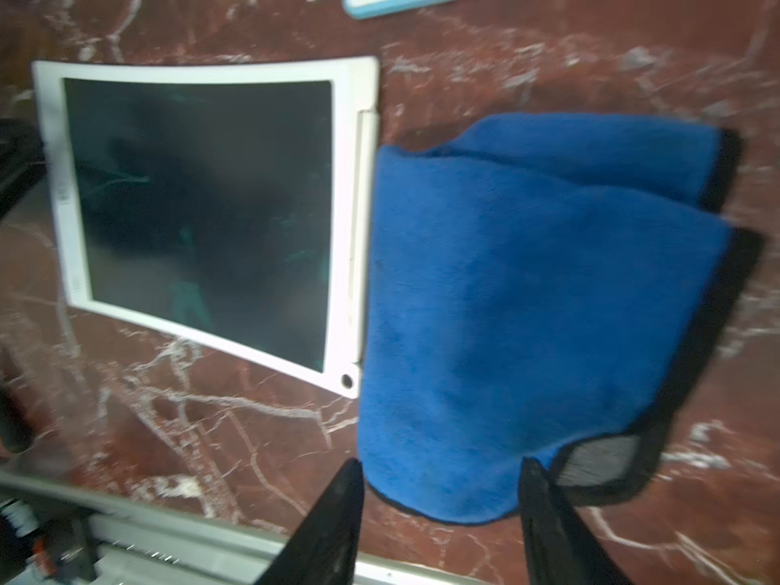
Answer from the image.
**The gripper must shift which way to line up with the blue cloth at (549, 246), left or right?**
right

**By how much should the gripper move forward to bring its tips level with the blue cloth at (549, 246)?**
4.6 cm

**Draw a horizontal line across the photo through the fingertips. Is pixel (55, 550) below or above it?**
below

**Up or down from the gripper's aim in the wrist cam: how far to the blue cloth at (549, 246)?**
up: 4.9 cm

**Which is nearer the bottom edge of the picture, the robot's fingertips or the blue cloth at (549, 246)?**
the robot's fingertips

